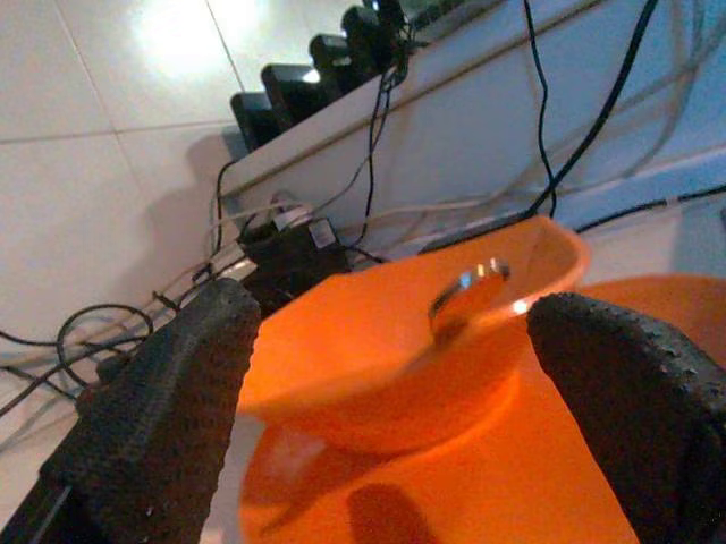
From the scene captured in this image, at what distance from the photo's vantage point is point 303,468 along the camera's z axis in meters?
0.22

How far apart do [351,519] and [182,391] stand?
0.14 meters

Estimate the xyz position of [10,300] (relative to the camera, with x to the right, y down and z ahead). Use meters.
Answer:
(-0.410, 0.028, 0.521)

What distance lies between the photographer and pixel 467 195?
21.06 inches

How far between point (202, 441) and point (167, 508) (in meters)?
0.01

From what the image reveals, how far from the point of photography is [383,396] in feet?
0.50

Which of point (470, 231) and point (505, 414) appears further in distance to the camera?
point (470, 231)

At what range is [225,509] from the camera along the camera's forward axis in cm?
23.6

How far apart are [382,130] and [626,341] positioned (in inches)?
21.11

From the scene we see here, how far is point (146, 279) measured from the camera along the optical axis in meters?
0.65

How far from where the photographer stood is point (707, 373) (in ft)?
0.20

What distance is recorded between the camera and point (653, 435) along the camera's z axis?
66mm

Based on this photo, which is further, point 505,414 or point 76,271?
point 76,271

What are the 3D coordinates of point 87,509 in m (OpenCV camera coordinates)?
(-0.033, 0.027, 0.054)

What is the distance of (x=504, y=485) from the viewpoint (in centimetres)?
16.2

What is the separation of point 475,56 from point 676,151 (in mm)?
214

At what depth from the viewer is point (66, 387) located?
1.736ft

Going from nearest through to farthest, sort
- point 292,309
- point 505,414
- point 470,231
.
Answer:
point 505,414, point 292,309, point 470,231

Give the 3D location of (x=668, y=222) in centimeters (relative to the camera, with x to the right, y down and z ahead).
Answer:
(25.3, -4.5, 38.0)

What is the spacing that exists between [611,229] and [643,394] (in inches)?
15.90

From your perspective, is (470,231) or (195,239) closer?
(470,231)

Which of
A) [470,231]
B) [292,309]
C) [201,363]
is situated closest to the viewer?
[201,363]

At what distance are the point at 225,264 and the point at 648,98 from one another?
0.49 m
